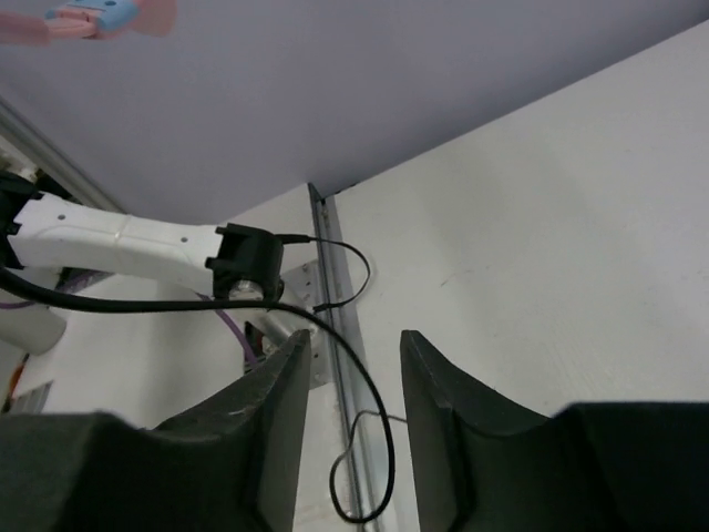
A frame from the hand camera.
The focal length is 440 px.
[INFO] depth margin point (41, 401) over point (688, 355): 34 cm
[INFO] camera-to-point (146, 68) distance: 59 cm
[INFO] range to point (425, 488): 10 cm
[INFO] true distance point (688, 355) to point (21, 371): 101 cm
